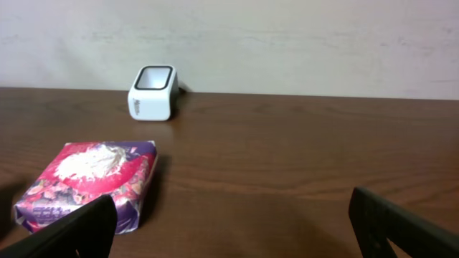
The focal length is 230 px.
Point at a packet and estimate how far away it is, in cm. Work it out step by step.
Location: (90, 178)
Endpoints: (30, 187), (147, 187)
Span in the image = 147 - 30 = 117 px
True span ≈ 12.8 cm
Depth = focal length * true span / span in the image = 230 * 12.8 / 117 = 25.2 cm
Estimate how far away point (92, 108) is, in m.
0.550
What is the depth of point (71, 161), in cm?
28.4
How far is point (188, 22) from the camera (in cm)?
53.7
